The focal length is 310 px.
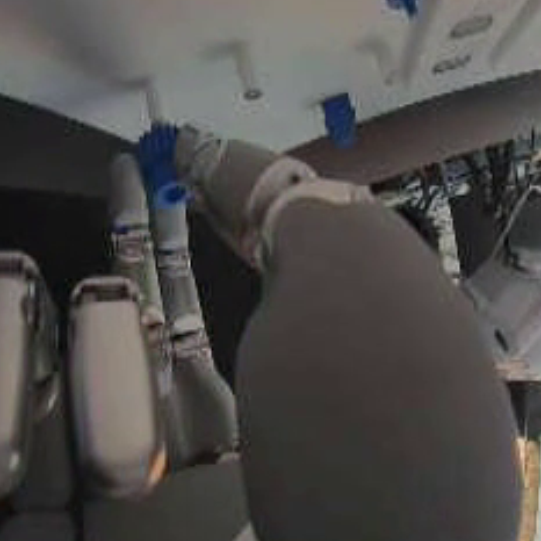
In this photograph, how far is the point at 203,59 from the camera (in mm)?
121

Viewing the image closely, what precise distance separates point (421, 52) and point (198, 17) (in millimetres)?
130

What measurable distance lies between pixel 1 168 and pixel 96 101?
8.2 centimetres

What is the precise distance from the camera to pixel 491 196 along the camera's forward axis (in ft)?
2.58

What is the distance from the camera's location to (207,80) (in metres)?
0.14

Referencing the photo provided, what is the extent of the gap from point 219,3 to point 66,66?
0.190 feet

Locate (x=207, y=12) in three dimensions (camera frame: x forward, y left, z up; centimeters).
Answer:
(9.7, 2.1, 7.4)

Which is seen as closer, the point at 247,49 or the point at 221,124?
the point at 247,49

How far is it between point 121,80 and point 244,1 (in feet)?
0.18

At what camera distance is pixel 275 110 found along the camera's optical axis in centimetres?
19.4

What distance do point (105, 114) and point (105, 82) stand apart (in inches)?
0.86

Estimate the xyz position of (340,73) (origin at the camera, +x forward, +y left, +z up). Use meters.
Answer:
(0.170, -0.042, 0.093)

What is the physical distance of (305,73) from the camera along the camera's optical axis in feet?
0.53

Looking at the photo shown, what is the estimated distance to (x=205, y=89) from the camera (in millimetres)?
144

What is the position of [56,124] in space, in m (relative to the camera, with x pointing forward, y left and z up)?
(0.133, 0.109, 0.062)

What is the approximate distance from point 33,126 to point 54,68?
0.06m

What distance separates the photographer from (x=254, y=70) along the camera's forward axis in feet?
0.47

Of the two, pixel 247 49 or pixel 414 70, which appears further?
pixel 414 70

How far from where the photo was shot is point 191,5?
0.300 ft

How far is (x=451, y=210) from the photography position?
4.465 ft
